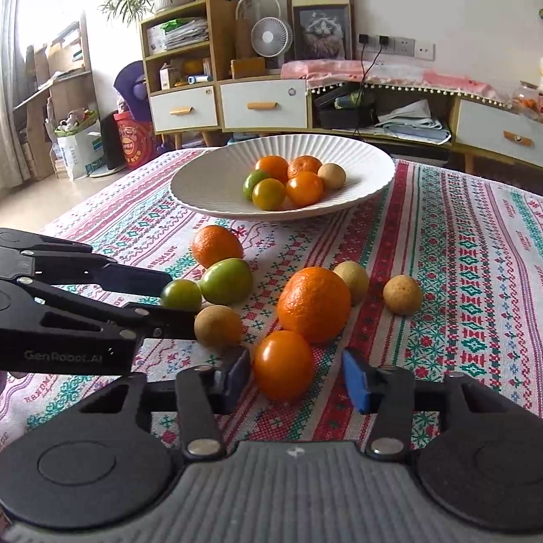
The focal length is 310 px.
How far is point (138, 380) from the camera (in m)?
0.083
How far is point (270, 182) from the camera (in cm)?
26.0
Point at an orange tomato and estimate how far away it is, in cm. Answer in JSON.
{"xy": [284, 359], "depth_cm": 13.9}
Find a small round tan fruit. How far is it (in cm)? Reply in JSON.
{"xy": [402, 295], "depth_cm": 17.5}
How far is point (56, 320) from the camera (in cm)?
9.6
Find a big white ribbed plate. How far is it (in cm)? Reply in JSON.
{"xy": [208, 185], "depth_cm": 28.5}
